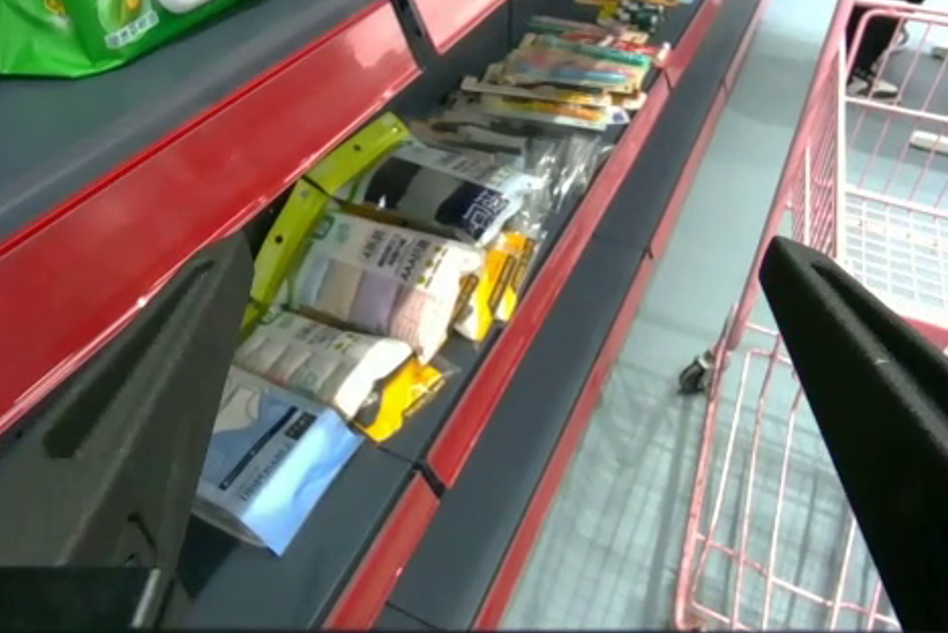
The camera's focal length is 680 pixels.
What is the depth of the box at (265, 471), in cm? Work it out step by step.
True size: about 12.6 cm
Endpoints: (237, 535), (299, 395)
Apparent size = sqrt((299 - 237)^2 + (535 - 395)^2) = 153 px
Distance = focal length * true size / apparent size = 680 * 12.6 / 153 = 56.0 cm
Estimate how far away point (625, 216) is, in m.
1.434
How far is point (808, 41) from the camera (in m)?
2.282
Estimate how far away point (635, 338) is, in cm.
134.4
